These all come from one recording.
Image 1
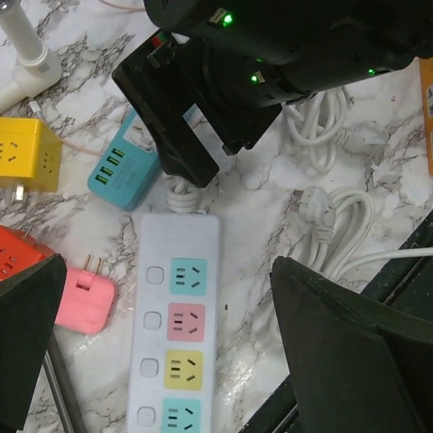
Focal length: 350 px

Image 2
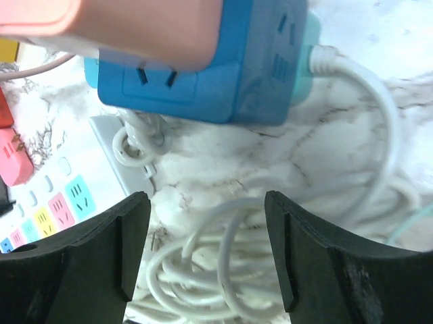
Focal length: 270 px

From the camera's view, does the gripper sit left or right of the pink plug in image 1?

right

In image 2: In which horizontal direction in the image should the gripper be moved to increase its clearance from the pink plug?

right

